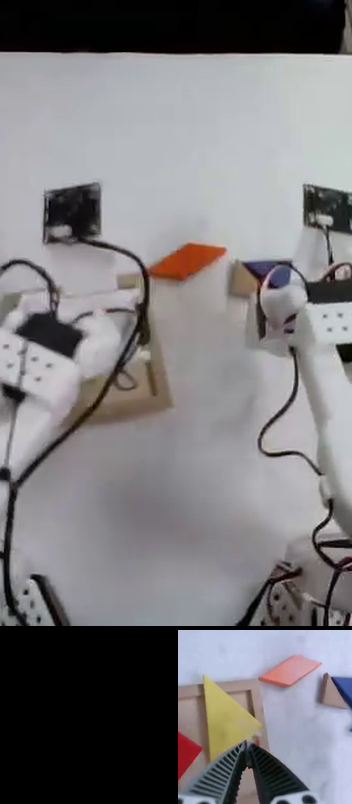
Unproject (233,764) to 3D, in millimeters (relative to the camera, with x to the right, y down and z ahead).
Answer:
(-19, 29, 99)

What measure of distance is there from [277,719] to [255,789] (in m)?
0.074

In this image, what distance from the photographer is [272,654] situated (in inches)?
6.97

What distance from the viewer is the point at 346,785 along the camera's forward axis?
199 mm

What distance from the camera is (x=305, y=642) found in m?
0.189

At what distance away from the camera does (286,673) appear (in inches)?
6.75

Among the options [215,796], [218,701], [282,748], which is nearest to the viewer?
[215,796]

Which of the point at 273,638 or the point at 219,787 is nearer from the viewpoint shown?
the point at 219,787

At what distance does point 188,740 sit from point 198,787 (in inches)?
2.81

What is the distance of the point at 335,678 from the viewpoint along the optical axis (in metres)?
0.191

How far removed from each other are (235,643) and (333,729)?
0.145 m

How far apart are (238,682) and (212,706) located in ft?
0.113

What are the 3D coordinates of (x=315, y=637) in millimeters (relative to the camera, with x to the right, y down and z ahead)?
(58, -92, 193)

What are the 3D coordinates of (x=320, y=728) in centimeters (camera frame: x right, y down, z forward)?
(6.3, 1.3, 19.1)

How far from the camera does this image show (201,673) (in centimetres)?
15.5

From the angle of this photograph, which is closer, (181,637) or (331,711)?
(181,637)

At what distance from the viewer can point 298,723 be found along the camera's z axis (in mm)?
183

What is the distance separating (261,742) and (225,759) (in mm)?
65

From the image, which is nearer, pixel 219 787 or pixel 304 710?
pixel 219 787

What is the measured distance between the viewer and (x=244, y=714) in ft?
0.514

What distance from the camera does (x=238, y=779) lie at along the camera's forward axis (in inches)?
3.95

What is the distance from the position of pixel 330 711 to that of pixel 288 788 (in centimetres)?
13.8

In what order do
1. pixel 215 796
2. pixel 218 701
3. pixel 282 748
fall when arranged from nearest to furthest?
pixel 215 796 < pixel 218 701 < pixel 282 748
